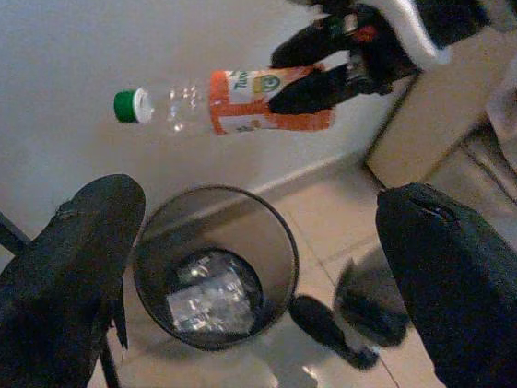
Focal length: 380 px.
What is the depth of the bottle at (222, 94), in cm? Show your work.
True span ~ 5.2 cm
Edge pixels: (221, 71), (225, 133)
Span in the image = sqrt((225 - 221)**2 + (133 - 71)**2) = 62 px
Depth = focal length * true span / span in the image = 380 * 5.2 / 62 = 31.9 cm
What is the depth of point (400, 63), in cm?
21.3
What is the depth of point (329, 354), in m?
0.789
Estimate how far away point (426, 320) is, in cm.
7.7
